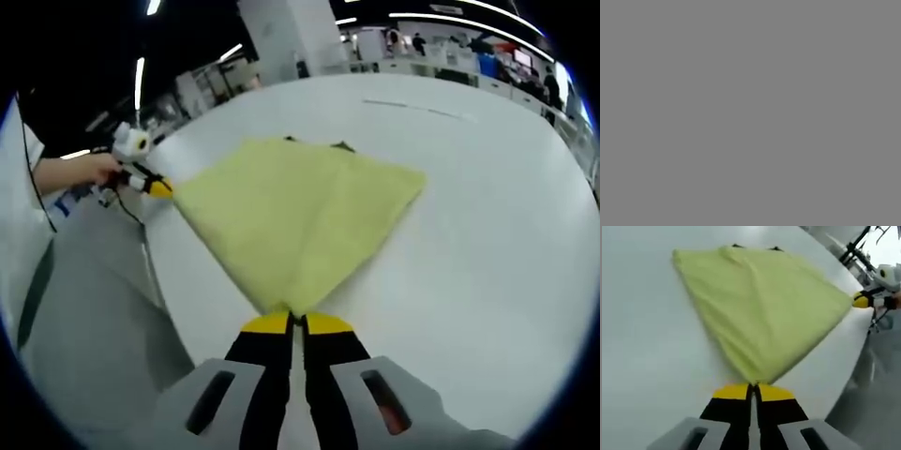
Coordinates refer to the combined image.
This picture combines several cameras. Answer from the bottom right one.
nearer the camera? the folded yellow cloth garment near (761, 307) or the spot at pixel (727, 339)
spot at pixel (727, 339)
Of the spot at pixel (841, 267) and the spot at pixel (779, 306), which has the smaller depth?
spot at pixel (779, 306)
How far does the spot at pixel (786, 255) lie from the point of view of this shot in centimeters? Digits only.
31.3
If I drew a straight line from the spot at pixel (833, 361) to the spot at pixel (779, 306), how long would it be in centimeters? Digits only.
12.0
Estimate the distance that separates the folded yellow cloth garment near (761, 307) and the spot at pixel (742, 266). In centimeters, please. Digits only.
8.4
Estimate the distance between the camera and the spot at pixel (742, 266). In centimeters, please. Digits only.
21.0
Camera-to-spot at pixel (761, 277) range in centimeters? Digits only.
21.2
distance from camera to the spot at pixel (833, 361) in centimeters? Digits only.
20.2
